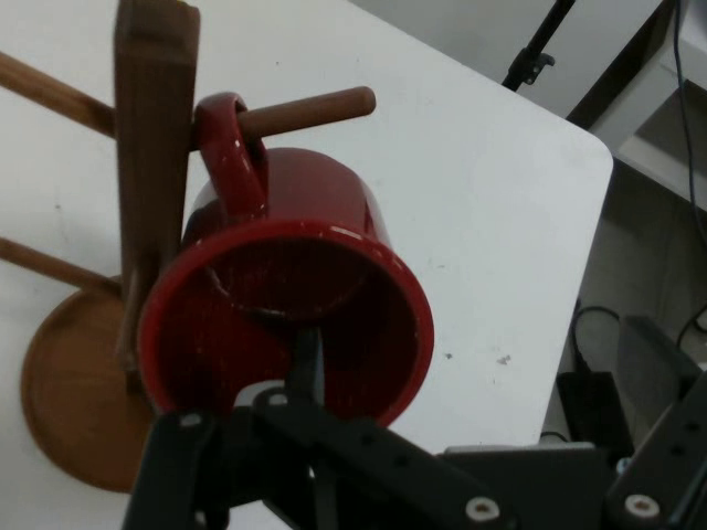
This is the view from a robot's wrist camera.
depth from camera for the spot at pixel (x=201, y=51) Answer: 0.596 metres
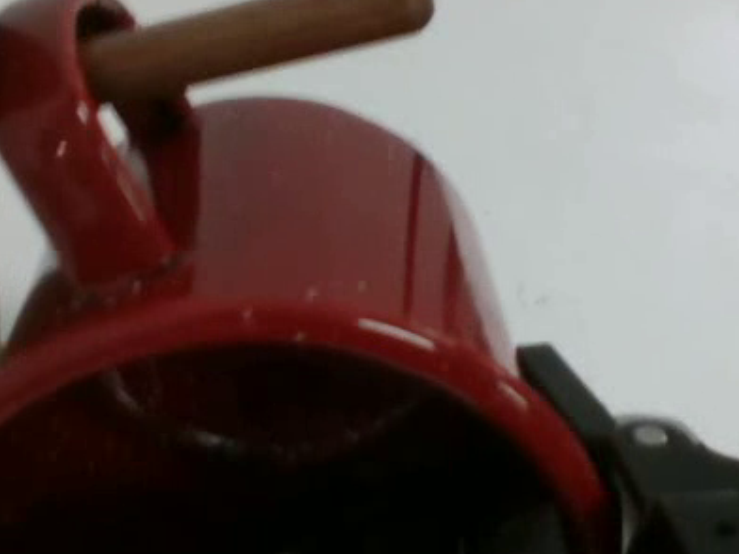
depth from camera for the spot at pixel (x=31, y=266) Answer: 0.431 metres
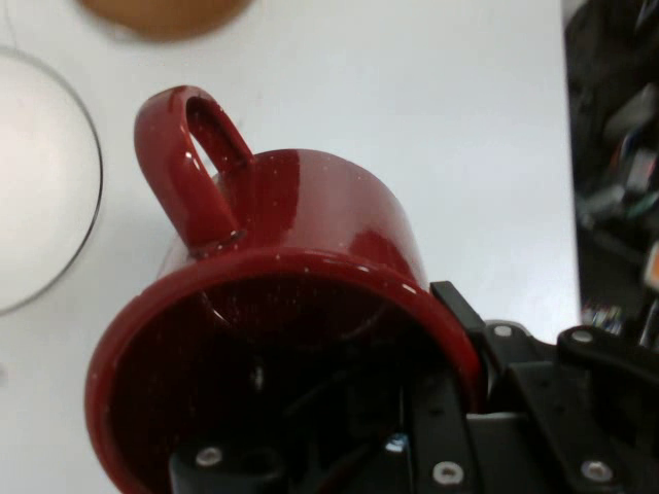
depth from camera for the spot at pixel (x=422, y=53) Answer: 0.441 metres
